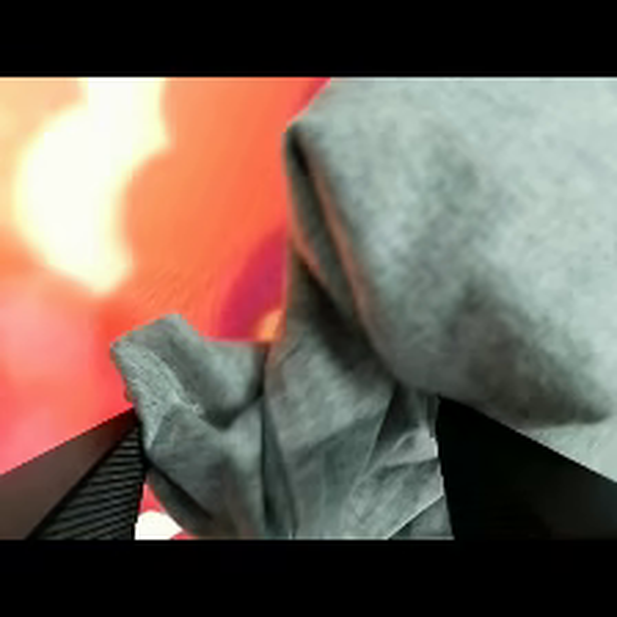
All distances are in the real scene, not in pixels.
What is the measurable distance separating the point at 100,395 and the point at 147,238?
1.57 inches

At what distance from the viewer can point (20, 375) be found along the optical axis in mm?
149

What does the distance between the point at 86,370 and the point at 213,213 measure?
4.9cm

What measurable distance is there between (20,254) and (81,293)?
1.6 centimetres

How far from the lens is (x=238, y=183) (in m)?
0.167

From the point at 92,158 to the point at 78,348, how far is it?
44mm

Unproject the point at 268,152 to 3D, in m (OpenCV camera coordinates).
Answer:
(-0.005, -0.043, 0.169)

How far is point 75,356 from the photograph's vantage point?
155 mm

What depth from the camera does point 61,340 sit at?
15.2 cm

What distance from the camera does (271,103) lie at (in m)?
0.166

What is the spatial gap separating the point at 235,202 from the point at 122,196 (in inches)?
1.19

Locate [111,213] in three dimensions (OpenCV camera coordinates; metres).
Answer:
(-0.040, -0.024, 0.150)

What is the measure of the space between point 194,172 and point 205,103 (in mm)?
16

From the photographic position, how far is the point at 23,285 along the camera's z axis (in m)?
0.143

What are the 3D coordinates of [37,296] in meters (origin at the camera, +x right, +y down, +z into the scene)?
(-0.055, -0.005, 0.145)

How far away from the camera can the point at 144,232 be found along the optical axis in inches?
6.13

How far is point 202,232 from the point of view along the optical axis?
0.165 m

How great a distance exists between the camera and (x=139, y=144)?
0.489 feet
